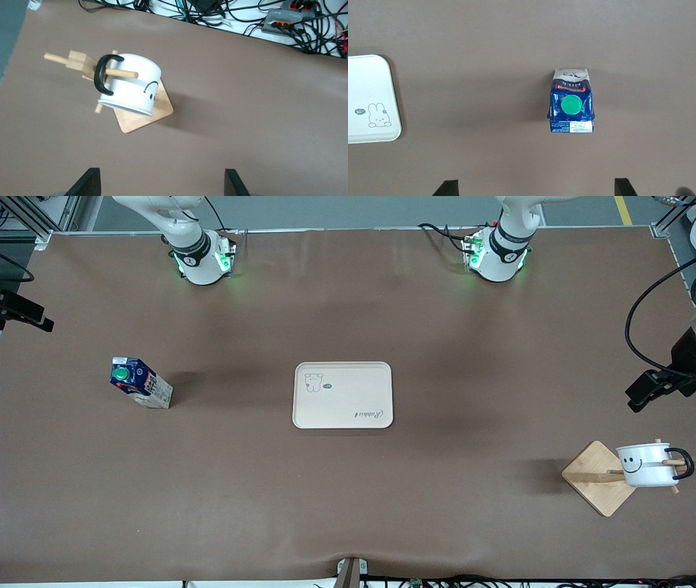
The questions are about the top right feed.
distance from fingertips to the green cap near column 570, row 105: 27.5 centimetres
